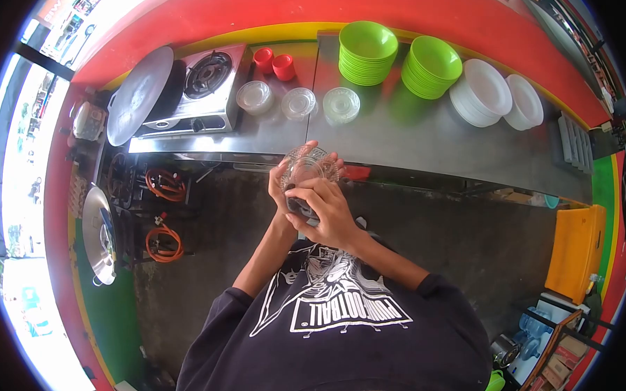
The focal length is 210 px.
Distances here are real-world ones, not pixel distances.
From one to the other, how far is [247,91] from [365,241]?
2.093 feet

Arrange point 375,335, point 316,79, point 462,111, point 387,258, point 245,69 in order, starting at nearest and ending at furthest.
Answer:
point 375,335
point 387,258
point 462,111
point 245,69
point 316,79

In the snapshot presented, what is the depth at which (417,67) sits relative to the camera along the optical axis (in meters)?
0.491

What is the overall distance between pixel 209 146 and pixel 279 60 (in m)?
0.419

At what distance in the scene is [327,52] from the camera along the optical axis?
730 millimetres

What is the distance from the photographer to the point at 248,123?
74.2cm

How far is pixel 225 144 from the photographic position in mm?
754

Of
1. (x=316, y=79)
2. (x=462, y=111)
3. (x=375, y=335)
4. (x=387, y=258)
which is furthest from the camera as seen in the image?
(x=316, y=79)

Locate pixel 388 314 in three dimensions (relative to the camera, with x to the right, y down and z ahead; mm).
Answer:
(101, 161, 244)

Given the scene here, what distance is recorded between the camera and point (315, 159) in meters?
0.403

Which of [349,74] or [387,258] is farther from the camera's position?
[349,74]

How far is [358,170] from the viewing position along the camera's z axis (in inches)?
51.10

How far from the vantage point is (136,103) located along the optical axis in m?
0.703

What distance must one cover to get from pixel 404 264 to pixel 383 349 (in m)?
0.216

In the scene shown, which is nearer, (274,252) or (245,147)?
(274,252)

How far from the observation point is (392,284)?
0.360 m

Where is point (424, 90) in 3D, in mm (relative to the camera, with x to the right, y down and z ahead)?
(360, -340, 565)

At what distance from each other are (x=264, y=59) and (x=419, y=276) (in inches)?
31.68

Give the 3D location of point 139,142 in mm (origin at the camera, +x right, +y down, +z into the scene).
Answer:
(-937, -284, 846)

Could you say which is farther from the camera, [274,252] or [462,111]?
[462,111]

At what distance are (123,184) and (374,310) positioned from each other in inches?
62.68

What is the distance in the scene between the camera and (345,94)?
64.8cm

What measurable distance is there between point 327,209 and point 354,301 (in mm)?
143
